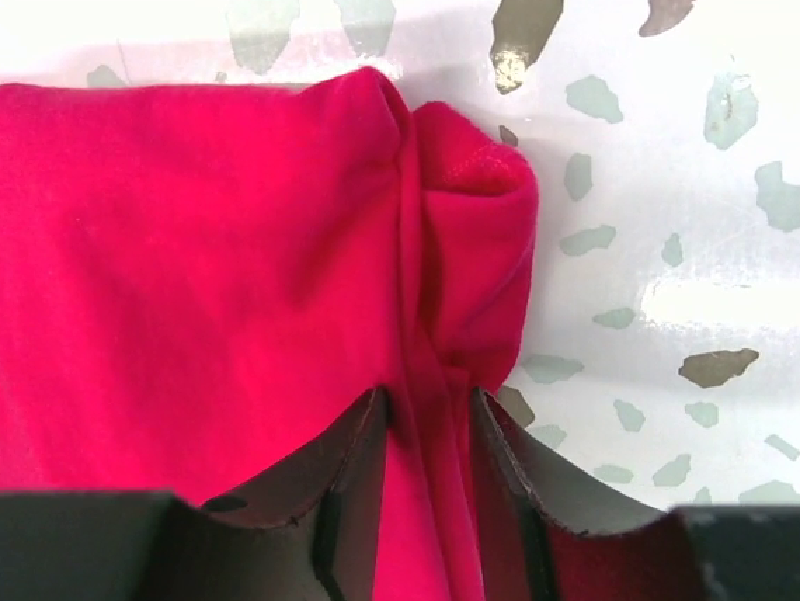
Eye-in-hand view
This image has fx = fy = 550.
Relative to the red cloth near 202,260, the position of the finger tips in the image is lower.
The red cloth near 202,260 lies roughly 2.7 inches from the fingertips.
